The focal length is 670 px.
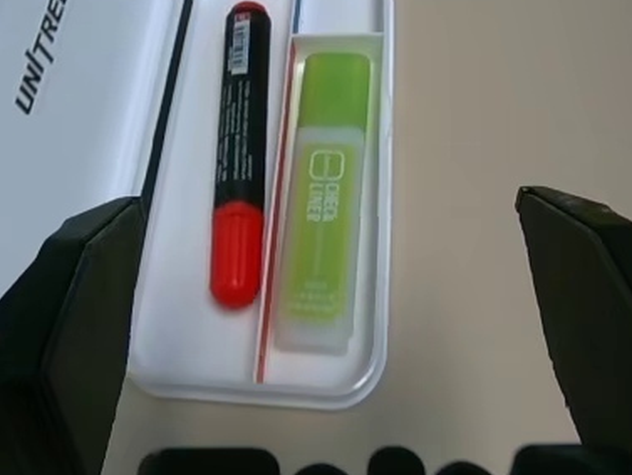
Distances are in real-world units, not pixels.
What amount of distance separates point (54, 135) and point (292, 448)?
0.120 metres

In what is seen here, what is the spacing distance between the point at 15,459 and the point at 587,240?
83 millimetres

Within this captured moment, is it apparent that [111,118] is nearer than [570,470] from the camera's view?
No

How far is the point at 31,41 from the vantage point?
19.4 centimetres

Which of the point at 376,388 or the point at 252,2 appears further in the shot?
the point at 252,2

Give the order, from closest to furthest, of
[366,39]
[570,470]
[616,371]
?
[570,470], [616,371], [366,39]

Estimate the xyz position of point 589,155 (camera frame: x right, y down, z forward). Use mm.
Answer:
(95, -29, 235)

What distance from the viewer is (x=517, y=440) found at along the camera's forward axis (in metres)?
0.197

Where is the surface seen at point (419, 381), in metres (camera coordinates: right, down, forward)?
(0.031, 0.044, 0.206)

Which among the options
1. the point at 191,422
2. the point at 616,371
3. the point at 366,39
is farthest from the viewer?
the point at 366,39

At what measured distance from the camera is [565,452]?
0.218 ft

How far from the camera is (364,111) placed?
236 mm

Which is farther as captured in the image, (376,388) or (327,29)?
(327,29)

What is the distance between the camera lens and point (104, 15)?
8.95 inches

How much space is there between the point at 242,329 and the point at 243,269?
0.020 m

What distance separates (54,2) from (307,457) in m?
0.162

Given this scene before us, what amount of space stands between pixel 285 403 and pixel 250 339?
0.022 m

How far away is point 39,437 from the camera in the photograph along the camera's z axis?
83 mm

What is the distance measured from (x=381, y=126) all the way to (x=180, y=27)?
3.69 inches

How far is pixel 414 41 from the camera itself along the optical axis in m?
0.262

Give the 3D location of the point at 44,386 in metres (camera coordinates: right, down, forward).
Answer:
(-0.033, 0.018, 0.079)

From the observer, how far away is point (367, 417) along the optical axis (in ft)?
0.665

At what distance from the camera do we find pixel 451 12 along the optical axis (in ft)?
0.878
